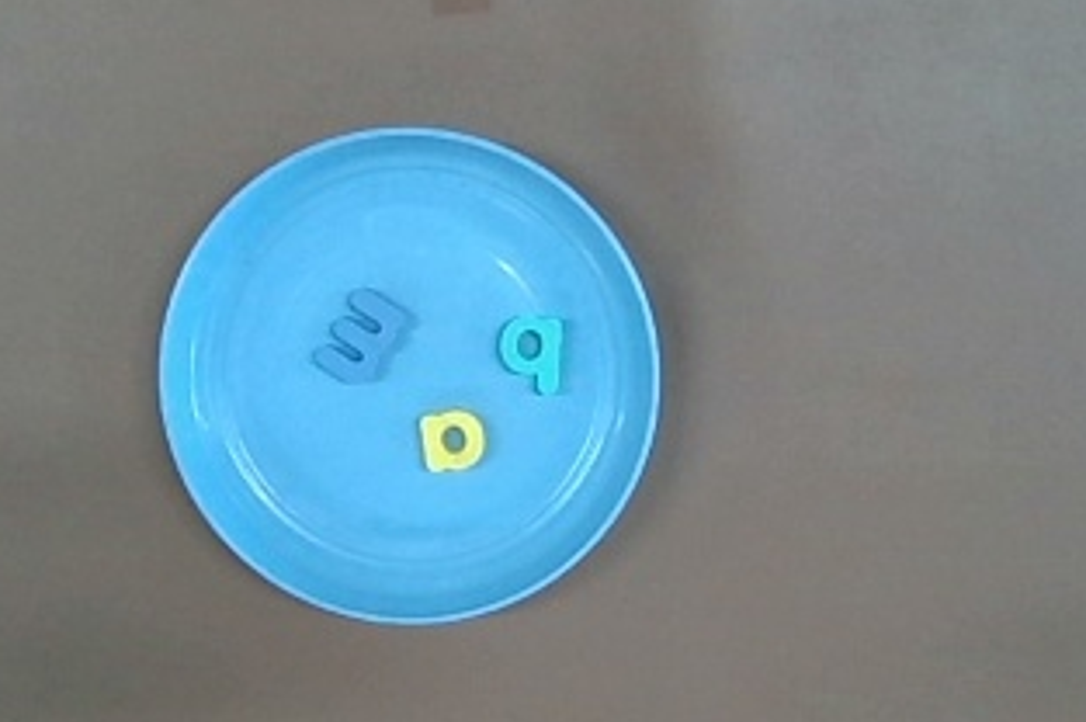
(1) The blue plate at (386, 557): how wide?
Options: 20.0 centimetres | 9.2 centimetres | 43.5 centimetres
Solution: 20.0 centimetres
